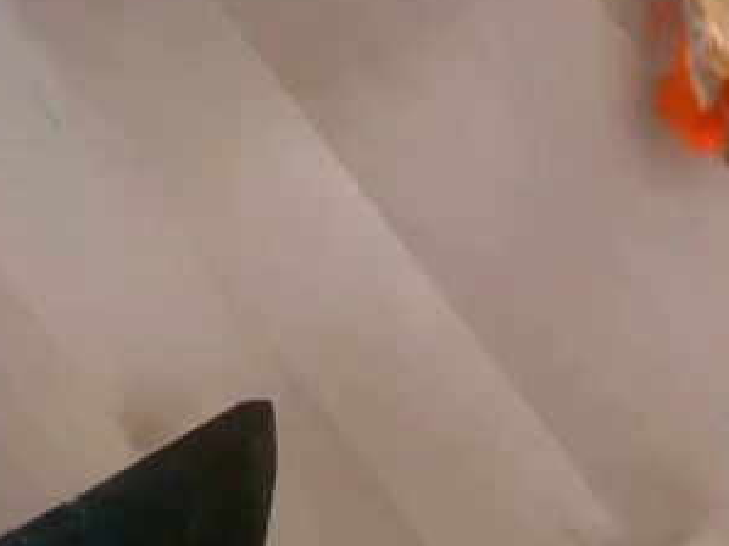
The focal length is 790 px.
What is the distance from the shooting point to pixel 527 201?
9.15 inches

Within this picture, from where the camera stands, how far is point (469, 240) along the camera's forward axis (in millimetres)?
231

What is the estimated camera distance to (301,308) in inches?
9.01

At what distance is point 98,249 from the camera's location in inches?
9.09

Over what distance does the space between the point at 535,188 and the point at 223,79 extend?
9.6 cm

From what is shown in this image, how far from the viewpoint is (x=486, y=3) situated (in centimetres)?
24.0

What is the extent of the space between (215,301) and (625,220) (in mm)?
122

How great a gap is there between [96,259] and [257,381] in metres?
0.057

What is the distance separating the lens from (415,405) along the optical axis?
22.5 cm

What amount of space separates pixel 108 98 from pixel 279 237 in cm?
6.3

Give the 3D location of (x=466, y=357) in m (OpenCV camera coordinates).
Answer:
(0.030, 0.024, 0.227)

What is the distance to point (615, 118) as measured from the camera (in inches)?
9.27

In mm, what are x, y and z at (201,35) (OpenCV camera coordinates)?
(-47, -69, 238)

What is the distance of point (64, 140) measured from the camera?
0.770 feet

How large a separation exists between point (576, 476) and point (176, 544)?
0.172 m

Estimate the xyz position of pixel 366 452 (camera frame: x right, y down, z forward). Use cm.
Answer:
(0.1, 5.1, 22.4)

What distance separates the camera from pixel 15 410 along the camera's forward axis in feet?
0.740

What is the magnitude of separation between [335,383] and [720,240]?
4.81 inches
